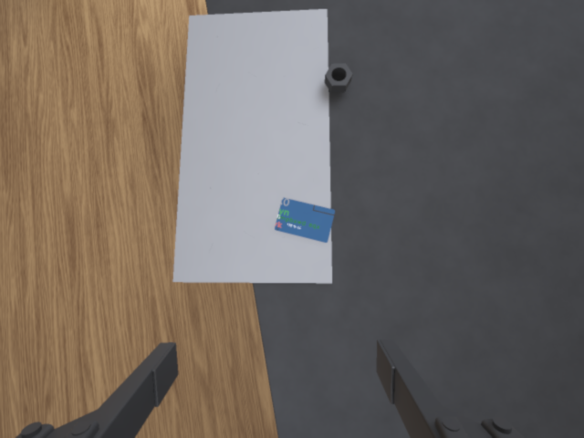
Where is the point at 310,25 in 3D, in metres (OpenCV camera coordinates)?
(0.033, -0.339, 0.480)

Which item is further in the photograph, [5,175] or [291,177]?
[5,175]

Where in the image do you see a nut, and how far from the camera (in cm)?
(340,72), 45.5 cm

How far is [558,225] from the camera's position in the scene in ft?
1.350

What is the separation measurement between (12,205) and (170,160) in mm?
867

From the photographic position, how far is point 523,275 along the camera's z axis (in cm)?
40.5

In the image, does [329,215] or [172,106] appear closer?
[329,215]

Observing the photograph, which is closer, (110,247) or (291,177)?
(291,177)

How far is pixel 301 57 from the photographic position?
1.550ft

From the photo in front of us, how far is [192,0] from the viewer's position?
1.553 m

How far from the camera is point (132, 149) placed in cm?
144.6

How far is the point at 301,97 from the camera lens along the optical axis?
46.2 cm

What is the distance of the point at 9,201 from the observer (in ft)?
4.738

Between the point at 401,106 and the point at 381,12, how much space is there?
177 mm

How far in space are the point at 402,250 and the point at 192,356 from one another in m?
1.226

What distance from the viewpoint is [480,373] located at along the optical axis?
1.278ft

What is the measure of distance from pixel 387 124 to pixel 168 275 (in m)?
1.249

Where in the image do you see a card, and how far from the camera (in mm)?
(305,220), 432 mm

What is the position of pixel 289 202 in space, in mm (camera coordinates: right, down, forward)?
(-4, -27, 438)
